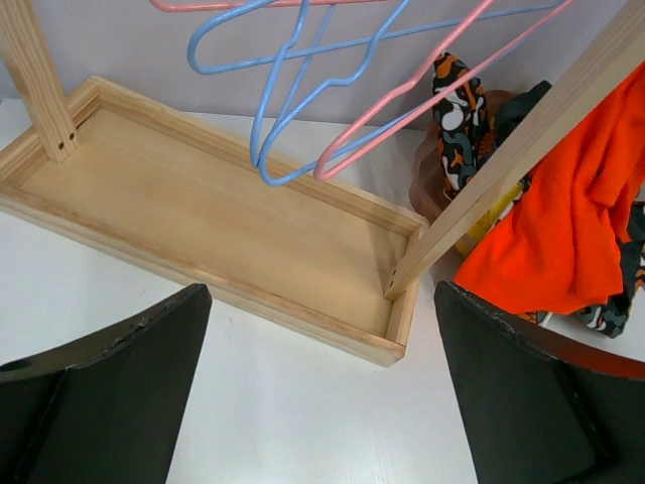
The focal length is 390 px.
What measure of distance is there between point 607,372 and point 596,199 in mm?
457

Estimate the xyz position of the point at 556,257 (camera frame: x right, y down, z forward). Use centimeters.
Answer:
(28.1, 1.6, 45.9)

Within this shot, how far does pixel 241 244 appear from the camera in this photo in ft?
1.853

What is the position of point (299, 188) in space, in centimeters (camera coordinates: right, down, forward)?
(-3.3, -9.1, 63.6)

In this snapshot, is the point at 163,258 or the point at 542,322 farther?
the point at 542,322

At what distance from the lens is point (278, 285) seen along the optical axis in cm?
54.7

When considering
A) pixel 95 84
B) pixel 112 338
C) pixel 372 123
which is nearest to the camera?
pixel 112 338

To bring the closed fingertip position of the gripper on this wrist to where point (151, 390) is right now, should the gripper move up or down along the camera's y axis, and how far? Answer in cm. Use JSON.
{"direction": "down", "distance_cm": 2.0}

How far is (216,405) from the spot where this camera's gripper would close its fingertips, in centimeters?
37.0

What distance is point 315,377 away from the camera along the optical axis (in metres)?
0.501

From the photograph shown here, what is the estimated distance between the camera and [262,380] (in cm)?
48.3

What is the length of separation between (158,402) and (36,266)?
48.3 centimetres

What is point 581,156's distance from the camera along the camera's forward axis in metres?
0.433

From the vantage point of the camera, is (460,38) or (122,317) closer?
(122,317)

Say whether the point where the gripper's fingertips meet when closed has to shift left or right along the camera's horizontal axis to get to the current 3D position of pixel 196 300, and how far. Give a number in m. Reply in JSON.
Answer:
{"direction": "left", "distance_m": 0.041}

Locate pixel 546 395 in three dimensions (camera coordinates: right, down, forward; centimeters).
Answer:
(4.4, 3.0, 7.5)

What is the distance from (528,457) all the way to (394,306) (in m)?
0.489

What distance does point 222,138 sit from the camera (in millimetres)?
611

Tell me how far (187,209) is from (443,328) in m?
0.499

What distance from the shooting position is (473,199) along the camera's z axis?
15.37 inches

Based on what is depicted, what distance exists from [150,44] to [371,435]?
623 mm

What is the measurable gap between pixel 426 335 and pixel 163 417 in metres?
0.510

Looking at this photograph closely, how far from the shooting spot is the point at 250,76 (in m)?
0.647

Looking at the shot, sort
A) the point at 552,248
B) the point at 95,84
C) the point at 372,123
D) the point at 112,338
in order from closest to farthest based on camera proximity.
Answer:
1. the point at 112,338
2. the point at 552,248
3. the point at 95,84
4. the point at 372,123

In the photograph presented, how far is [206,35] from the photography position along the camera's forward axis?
0.575 m

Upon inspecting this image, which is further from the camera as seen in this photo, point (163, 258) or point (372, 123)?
point (372, 123)

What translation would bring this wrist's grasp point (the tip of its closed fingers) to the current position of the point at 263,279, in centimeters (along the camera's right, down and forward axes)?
(-7.7, 3.1, 39.6)
